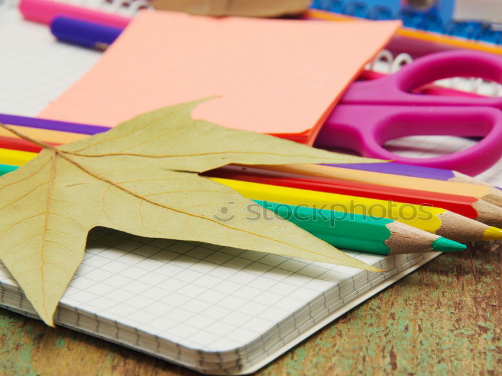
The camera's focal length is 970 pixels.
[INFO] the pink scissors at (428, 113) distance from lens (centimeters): 30.4
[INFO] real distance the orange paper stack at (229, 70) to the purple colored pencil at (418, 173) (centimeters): 10.0
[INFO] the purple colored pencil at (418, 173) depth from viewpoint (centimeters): 27.2
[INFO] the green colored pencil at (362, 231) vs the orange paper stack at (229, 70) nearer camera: green colored pencil
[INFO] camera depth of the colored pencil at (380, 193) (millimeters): 262
